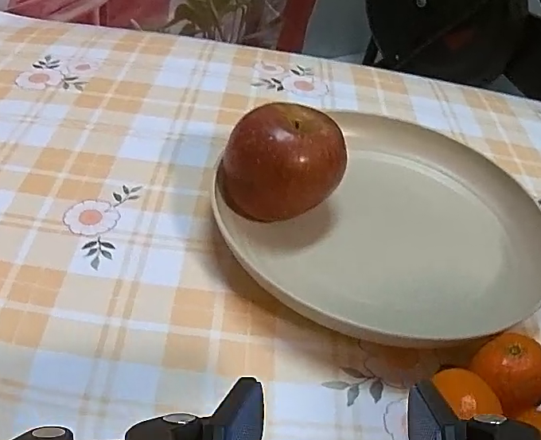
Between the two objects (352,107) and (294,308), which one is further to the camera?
(352,107)

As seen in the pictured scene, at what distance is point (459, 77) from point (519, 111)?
97.0cm

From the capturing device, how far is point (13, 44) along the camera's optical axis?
477mm

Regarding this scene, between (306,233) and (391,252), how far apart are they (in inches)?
1.88

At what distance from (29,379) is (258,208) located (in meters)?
0.142

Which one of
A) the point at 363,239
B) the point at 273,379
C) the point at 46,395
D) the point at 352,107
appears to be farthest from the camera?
the point at 352,107

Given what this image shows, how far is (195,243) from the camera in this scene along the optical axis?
313mm

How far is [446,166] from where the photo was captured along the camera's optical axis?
38.3cm

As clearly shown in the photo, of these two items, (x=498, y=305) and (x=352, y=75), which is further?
(x=352, y=75)

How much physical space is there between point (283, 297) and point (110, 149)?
0.569 feet

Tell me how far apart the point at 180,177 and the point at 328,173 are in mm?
98

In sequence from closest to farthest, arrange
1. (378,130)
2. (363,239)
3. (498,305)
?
(498,305) → (363,239) → (378,130)

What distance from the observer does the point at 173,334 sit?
0.864 ft

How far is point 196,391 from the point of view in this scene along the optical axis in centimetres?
24.2

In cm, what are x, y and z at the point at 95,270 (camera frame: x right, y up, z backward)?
(-8.7, -2.4, -28.7)

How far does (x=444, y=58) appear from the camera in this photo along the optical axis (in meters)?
1.434

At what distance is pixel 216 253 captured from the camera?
1.013ft

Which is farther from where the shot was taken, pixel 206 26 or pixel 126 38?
pixel 206 26

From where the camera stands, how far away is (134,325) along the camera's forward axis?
0.265m

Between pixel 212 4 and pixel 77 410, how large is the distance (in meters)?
0.796

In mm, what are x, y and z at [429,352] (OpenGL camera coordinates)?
(76, -64, -276)

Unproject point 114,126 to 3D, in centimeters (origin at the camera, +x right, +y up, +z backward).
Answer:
(-10.5, 6.3, -39.1)

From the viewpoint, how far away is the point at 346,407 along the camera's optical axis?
24.5 cm
